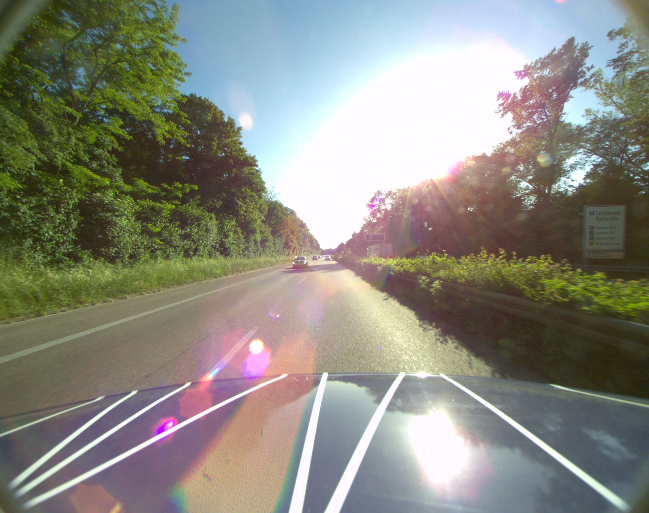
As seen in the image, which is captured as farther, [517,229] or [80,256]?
[517,229]

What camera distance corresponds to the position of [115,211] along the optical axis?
1333 cm

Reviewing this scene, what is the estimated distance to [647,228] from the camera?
1470 cm

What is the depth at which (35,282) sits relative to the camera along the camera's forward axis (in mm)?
7006

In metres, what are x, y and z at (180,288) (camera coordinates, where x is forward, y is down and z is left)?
(12.71, 1.67, 8.11)

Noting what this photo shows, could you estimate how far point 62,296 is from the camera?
7307mm

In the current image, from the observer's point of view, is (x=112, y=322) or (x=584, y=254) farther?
(x=584, y=254)

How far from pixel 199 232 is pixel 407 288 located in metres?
19.9

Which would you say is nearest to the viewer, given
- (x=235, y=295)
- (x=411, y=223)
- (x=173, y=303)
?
(x=173, y=303)

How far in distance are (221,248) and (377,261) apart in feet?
59.4

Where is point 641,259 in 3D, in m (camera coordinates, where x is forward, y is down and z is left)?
(14.52, 0.04, -20.14)

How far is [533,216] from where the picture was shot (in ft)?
71.6

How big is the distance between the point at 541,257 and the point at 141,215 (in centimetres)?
3265

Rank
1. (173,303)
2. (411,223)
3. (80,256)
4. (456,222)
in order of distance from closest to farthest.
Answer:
1. (173,303)
2. (80,256)
3. (456,222)
4. (411,223)

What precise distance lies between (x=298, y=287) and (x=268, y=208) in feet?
143

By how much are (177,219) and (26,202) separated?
8.98 m

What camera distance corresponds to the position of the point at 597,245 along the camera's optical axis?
597 inches

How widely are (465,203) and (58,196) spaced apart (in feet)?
156

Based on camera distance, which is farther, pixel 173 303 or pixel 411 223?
pixel 411 223

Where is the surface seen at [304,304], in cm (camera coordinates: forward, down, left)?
(764, 154, 73)

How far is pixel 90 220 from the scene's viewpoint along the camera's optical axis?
12.5 meters

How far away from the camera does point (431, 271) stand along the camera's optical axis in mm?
7448

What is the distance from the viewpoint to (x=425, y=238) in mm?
46172
